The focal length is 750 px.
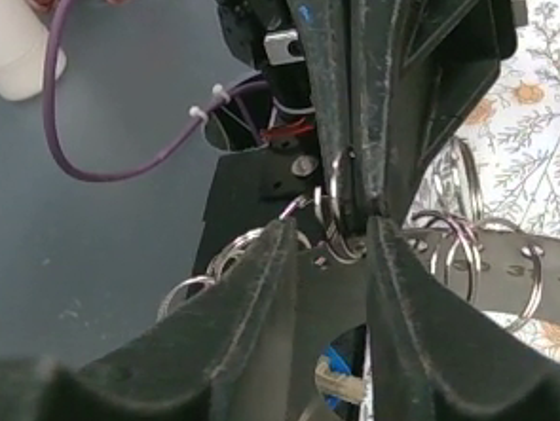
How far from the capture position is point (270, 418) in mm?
111

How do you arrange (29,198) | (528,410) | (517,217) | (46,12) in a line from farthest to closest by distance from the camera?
(46,12) > (29,198) > (517,217) > (528,410)

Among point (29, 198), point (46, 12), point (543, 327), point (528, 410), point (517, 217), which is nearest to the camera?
point (528, 410)

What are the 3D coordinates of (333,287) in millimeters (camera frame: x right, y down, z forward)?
(11, 15, 154)

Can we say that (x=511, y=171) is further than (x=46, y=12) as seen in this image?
No

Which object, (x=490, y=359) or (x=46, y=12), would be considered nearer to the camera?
(x=490, y=359)

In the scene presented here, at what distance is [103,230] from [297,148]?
16.0 cm

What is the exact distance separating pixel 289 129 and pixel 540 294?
42.5 centimetres

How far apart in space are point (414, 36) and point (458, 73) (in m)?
0.030

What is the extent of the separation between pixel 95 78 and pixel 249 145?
23.1cm

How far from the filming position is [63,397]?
0.133ft

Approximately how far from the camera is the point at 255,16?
468mm

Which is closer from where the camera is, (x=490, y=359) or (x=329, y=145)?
(x=490, y=359)

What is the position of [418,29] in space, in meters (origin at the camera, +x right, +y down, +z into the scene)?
(0.033, -0.043, 0.170)

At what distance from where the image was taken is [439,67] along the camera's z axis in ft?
0.606

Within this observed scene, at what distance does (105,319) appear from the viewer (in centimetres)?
51.4

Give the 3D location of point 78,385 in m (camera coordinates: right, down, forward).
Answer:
(-0.011, 0.009, 0.042)

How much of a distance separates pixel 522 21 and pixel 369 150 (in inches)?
3.44

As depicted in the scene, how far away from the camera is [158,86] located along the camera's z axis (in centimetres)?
68.1

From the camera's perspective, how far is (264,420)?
0.105m

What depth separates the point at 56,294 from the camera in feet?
1.805

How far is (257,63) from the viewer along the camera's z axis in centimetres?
50.5

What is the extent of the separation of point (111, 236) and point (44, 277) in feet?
0.185
